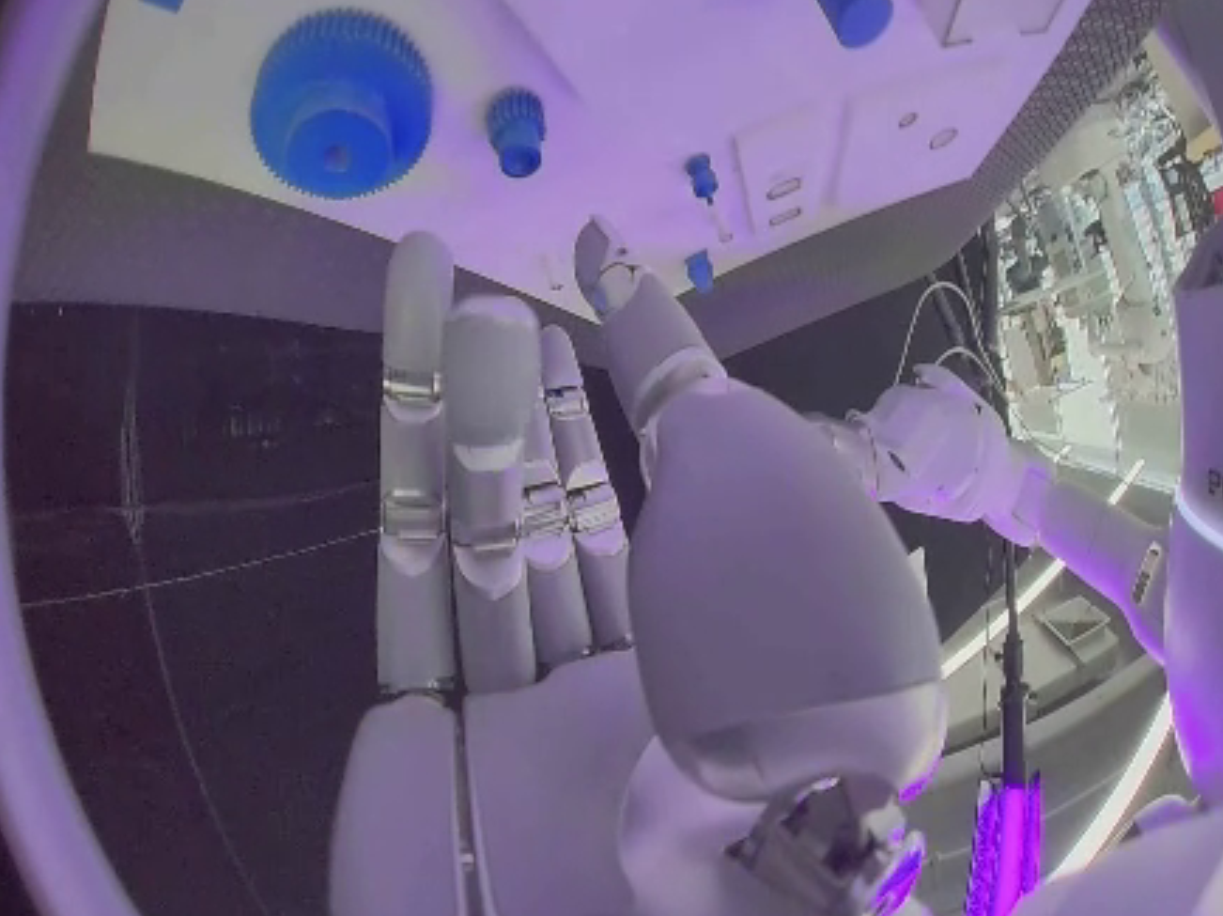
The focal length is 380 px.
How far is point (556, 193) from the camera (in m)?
0.177
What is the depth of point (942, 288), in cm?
67.0
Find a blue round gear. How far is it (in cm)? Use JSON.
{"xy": [517, 125], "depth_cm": 11.3}
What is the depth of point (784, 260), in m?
0.363
